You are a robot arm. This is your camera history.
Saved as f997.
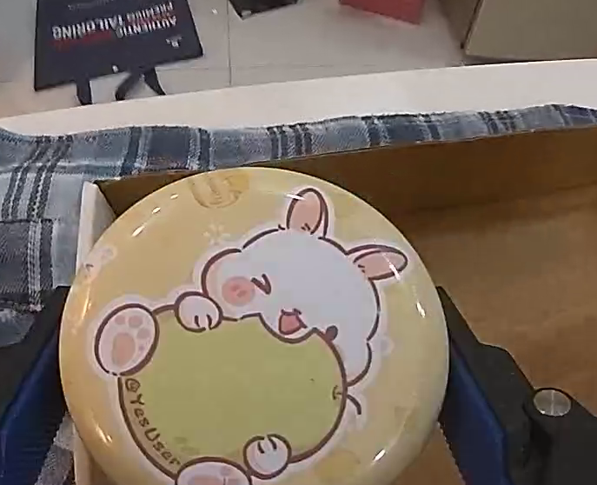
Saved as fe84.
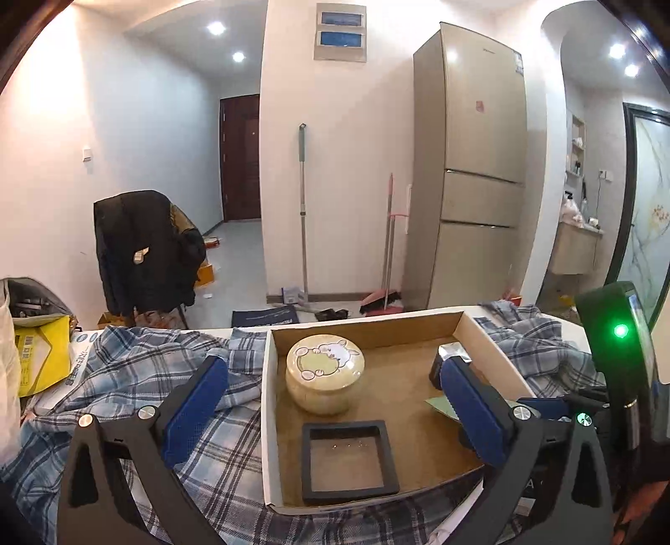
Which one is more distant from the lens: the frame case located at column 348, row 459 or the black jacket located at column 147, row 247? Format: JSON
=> {"estimate": "black jacket"}
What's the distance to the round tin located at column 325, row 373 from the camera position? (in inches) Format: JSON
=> {"estimate_in": 8.1}
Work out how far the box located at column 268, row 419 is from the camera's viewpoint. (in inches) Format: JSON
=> {"estimate_in": 6.9}
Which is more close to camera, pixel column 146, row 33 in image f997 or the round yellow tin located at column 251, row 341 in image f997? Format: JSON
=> {"estimate": "round yellow tin located at column 251, row 341 in image f997"}
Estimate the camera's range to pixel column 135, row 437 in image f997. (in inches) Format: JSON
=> {"estimate_in": 3.1}
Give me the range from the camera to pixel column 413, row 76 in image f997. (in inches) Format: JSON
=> {"estimate_in": 9.6}
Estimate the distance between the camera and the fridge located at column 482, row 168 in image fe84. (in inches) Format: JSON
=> {"estimate_in": 39.7}
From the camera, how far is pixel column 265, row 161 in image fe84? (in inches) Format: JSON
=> {"estimate_in": 54.8}
